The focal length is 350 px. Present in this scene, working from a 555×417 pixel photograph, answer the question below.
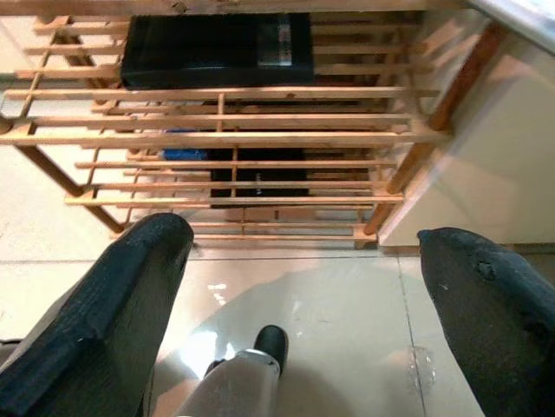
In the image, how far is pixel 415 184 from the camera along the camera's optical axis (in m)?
0.549

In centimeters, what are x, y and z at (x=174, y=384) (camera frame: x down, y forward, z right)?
(35.2, 68.9, -20.0)

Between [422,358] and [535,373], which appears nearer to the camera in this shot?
[535,373]

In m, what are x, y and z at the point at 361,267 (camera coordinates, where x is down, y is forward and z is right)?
(0.136, 0.773, 0.186)

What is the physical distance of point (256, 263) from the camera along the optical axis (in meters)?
0.789

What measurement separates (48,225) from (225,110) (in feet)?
2.005

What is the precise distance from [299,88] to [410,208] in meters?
0.297

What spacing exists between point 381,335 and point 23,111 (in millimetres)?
719

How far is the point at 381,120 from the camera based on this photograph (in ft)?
1.480

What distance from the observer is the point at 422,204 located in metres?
0.582

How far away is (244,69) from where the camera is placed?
442 mm

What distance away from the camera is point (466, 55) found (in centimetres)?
37.3

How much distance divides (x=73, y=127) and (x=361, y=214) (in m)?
0.569

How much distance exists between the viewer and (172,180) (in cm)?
80.0

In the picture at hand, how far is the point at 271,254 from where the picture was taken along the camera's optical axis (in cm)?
79.6

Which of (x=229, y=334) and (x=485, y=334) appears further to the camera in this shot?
(x=229, y=334)

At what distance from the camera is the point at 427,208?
0.594 m

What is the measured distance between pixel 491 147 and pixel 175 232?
44.3 cm

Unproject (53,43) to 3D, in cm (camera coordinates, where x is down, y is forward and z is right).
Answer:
(-24.6, 53.5, -34.0)

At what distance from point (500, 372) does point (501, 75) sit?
1.164 ft

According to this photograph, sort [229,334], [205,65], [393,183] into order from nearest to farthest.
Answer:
1. [205,65]
2. [393,183]
3. [229,334]

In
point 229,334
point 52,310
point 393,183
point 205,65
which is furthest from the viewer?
point 229,334
